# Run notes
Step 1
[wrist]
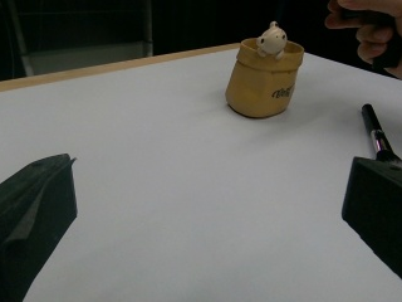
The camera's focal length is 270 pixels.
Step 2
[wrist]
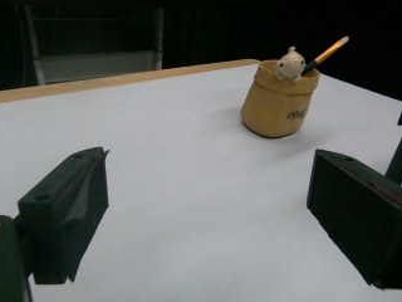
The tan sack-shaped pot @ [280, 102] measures 7.3 cm across.
